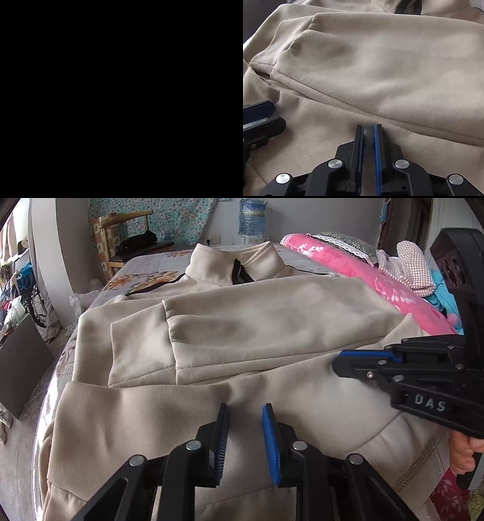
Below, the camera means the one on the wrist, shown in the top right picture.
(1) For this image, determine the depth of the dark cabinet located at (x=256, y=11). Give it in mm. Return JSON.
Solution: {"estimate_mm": 1053}
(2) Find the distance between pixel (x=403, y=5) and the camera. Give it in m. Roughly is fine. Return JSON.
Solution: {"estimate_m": 0.24}
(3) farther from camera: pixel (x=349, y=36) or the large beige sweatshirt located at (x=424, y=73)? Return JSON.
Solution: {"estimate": "pixel (x=349, y=36)"}
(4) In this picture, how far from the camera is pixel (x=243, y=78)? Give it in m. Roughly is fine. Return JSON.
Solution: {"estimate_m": 0.18}
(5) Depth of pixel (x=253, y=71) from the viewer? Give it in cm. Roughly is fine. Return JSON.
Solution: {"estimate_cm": 18}
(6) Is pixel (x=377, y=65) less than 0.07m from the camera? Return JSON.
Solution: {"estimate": false}
